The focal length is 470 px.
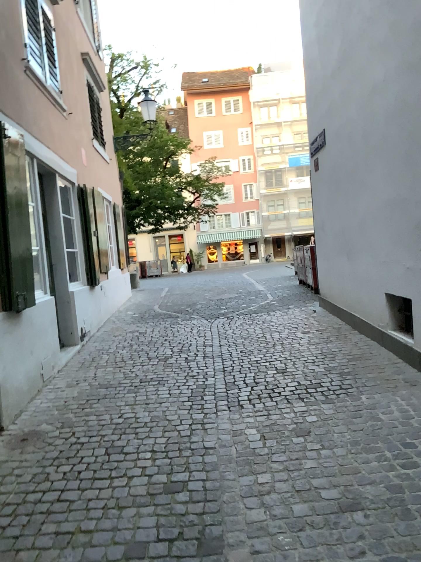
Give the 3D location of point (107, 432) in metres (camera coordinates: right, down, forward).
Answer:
(-0.71, 1.10, 3.28)

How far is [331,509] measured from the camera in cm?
219

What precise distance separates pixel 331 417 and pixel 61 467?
178 centimetres

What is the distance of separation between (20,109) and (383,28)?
3.47 m

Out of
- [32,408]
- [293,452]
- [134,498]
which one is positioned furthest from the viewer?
[32,408]

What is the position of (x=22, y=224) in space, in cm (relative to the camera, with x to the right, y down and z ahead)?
(-157, -43, 393)

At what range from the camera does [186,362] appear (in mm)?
4977

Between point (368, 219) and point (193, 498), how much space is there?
332 cm

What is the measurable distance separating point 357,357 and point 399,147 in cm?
196

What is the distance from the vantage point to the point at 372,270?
15.6 ft

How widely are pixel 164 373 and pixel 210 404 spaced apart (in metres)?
1.04

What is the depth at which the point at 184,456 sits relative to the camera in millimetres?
2861

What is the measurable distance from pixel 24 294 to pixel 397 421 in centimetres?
301

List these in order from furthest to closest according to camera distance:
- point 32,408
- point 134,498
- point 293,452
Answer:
point 32,408 > point 293,452 > point 134,498

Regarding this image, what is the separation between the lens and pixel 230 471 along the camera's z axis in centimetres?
263

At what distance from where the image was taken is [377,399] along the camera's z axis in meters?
3.42

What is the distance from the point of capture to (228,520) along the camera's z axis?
220cm

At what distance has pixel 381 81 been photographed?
4164 mm

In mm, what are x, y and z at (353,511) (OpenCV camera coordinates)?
(659, 1086, 2156)

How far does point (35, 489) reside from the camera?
260 centimetres

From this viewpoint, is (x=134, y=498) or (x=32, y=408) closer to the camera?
(x=134, y=498)

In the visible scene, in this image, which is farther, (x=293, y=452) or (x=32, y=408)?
(x=32, y=408)
